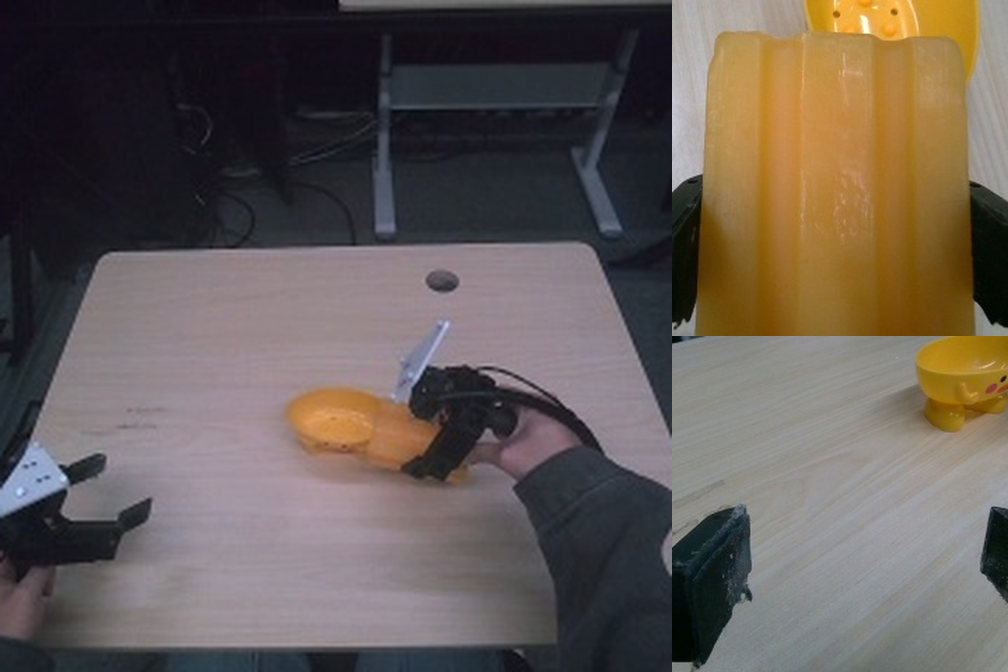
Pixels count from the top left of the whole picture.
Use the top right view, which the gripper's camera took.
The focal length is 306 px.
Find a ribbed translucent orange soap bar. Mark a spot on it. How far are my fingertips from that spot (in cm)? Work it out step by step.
Where the fingertips would meet: pixel (821, 185), depth ≈ 11.2 cm
Ribbed translucent orange soap bar: pixel (837, 189), depth ≈ 7.3 cm
Ahead = object depth − fingertip depth = 7.3 − 11.2 = -3.9 cm
Right of the fingertips ≈ 0.1 cm
Down from the fingertips ≈ -0.1 cm
Distance = √(ahead² + right² + down²) = √((-3.9)² + 0.1² + (-0.1)²) = 3.9 cm
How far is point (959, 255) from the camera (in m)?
0.075
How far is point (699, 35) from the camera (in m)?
0.187
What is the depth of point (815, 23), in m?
0.176
